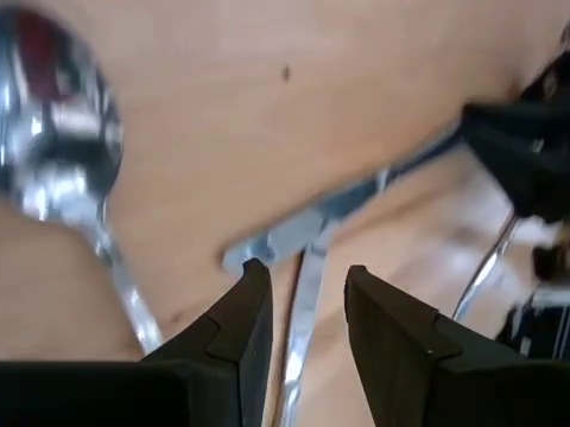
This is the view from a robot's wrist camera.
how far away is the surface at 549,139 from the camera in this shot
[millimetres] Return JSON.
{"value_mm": 294}
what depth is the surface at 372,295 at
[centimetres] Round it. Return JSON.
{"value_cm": 8}
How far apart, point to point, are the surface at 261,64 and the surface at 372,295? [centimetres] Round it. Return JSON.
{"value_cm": 11}
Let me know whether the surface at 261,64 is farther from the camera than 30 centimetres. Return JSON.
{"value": false}
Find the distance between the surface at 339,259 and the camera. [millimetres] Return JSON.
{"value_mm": 226}
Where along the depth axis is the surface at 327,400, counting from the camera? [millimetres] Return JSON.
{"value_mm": 255}
